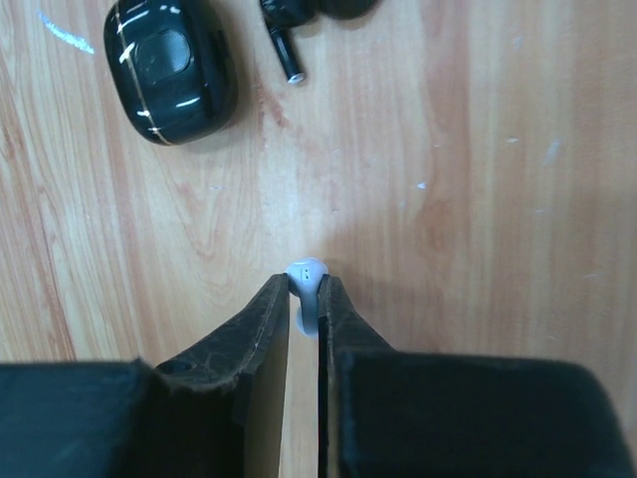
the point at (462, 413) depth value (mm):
32
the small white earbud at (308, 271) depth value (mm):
142
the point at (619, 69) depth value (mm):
118
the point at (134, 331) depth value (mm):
211
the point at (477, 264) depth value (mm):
145
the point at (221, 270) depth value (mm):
183
